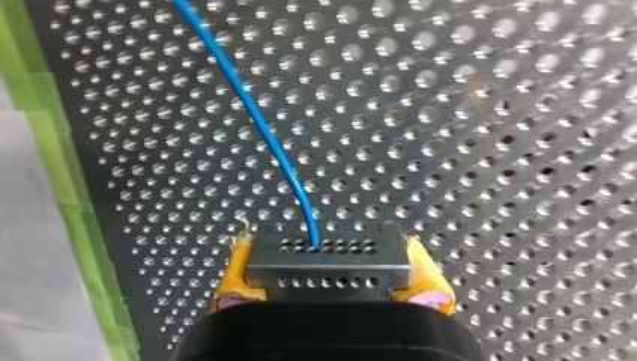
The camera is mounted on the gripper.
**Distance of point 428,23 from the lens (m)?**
About 0.239 m from the camera.

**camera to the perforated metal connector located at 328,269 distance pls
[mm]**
That's 110 mm.

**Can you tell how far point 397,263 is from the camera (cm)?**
Maybe 11.0 cm.

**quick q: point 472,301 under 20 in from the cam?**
yes

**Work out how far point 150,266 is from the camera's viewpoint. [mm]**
That's 385 mm.

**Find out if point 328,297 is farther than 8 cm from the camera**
yes

